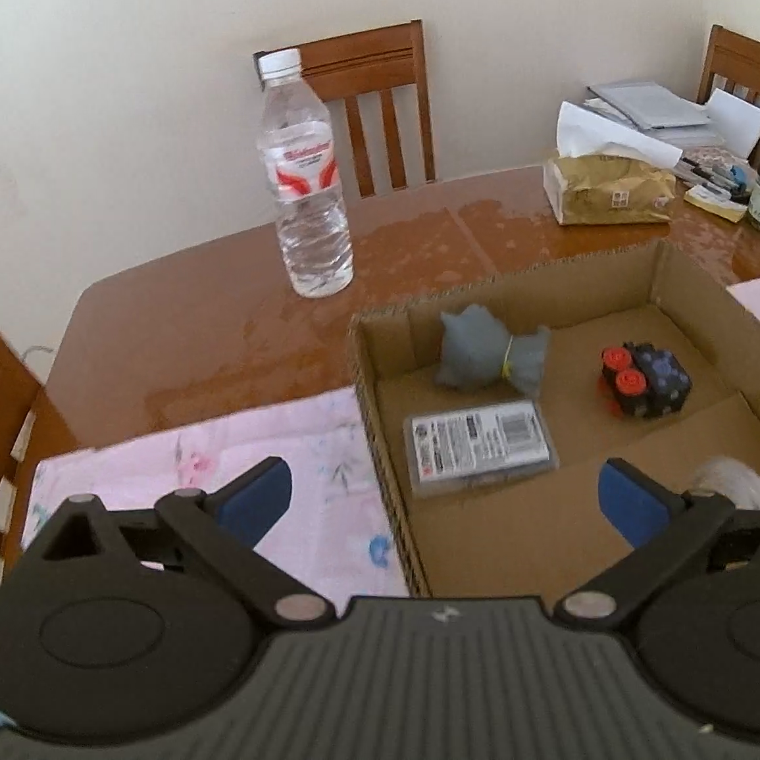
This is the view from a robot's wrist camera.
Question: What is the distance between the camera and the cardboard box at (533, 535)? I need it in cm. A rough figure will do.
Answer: 26 cm.

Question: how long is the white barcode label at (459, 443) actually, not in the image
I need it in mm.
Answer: 80 mm.

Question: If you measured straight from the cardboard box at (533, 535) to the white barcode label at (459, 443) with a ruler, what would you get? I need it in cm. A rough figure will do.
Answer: 7 cm.

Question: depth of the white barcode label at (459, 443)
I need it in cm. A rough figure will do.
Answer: 29 cm.

